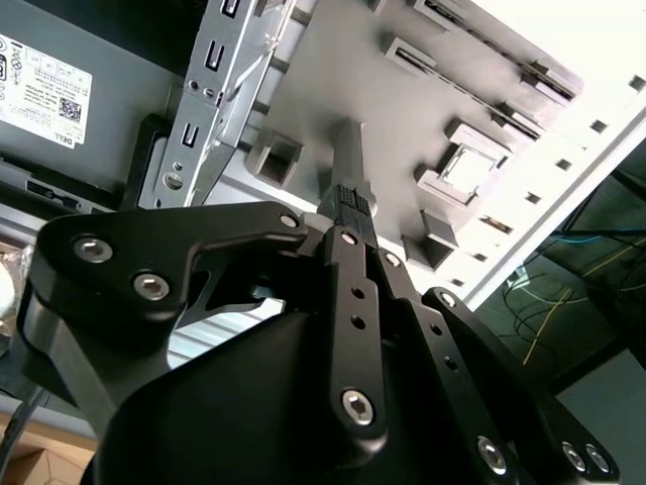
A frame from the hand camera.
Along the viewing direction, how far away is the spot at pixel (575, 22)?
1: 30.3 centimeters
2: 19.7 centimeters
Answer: 1
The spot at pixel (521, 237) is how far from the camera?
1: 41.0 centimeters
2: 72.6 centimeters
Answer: 1
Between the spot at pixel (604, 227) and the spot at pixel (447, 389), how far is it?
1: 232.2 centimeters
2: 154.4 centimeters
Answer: 2
